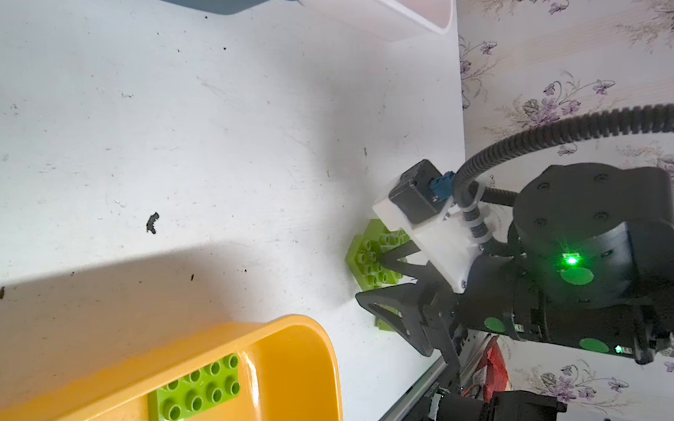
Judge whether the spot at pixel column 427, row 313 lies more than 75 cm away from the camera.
no
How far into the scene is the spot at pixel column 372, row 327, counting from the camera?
0.449 m
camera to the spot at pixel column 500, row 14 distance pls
0.796 m
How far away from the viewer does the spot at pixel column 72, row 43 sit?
0.195 m
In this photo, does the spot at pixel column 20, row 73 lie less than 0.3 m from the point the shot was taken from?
yes
